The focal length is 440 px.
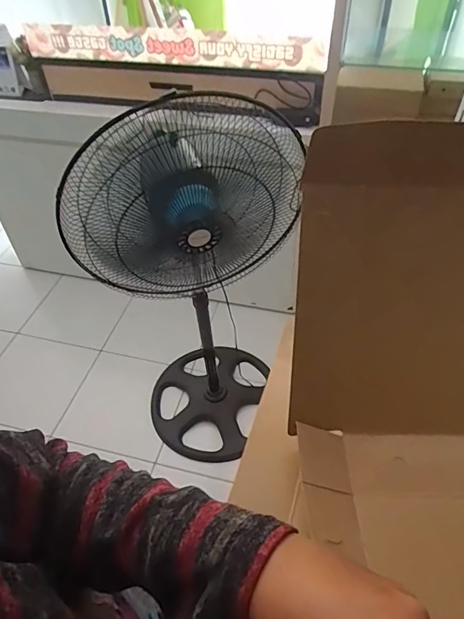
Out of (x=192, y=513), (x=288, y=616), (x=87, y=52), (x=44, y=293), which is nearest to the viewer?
(x=288, y=616)

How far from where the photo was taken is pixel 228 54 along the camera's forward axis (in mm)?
1414

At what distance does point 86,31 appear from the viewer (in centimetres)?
136.7

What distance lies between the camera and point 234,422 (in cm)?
156.6

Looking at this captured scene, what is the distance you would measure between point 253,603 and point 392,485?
0.18m

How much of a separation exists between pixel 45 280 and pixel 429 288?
206.6 cm

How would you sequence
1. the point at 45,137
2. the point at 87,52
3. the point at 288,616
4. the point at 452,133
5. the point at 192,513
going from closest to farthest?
the point at 288,616, the point at 192,513, the point at 452,133, the point at 87,52, the point at 45,137

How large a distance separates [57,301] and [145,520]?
1905 millimetres

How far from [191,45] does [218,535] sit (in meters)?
1.48

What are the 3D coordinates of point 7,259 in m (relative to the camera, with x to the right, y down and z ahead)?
(-1.185, -0.265, 2.321)

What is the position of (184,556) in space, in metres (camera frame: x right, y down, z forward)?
(-0.027, 0.141, 0.250)

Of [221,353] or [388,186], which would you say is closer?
[388,186]

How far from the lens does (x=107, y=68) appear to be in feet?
5.00

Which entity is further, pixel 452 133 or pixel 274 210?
pixel 274 210

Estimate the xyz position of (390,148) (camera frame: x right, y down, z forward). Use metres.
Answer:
(0.108, -0.109, 0.298)

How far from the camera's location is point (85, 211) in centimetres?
77.6

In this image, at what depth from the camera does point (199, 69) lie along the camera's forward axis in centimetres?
147.9

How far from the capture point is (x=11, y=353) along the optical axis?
75.08 inches

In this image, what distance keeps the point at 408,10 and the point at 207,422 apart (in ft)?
5.74

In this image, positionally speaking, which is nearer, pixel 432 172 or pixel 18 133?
pixel 432 172

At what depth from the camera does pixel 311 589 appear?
216 millimetres

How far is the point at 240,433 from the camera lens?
61.96 inches

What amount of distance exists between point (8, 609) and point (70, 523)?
0.09m
